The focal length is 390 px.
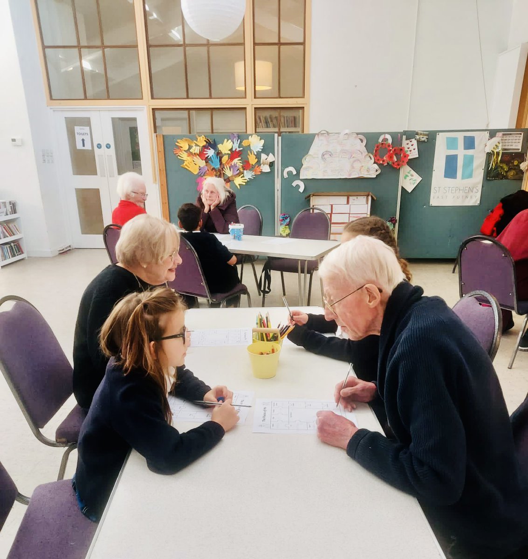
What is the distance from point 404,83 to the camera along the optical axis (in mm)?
5691

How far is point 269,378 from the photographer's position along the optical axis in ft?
3.95

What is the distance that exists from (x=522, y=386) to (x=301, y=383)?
202 cm

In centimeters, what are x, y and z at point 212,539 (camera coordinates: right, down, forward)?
(-9, 46, 68)

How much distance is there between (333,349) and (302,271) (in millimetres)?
2677

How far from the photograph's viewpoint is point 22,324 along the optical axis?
1.34 m

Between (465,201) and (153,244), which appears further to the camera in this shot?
(465,201)

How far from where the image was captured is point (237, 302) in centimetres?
328

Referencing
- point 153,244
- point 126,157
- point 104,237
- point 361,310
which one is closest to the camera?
point 361,310

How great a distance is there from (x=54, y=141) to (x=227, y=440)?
21.4 feet

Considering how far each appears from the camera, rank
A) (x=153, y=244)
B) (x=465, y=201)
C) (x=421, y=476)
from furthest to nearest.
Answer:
(x=465, y=201) → (x=153, y=244) → (x=421, y=476)

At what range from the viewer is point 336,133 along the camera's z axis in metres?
5.03

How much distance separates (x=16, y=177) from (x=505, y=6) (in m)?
7.32

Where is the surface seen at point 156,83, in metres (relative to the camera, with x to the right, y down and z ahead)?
(-1.63, -2.97, 5.89)

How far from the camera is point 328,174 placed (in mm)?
5195

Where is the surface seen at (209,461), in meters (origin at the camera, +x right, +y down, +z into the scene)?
(-0.12, 0.41, 0.87)

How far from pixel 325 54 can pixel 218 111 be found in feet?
5.82

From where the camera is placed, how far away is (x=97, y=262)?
5.62m

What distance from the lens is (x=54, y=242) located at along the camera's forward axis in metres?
6.05

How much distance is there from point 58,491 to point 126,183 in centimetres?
269

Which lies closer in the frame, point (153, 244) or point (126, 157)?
point (153, 244)

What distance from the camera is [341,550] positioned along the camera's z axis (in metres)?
0.66

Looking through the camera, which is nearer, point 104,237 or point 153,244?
point 153,244
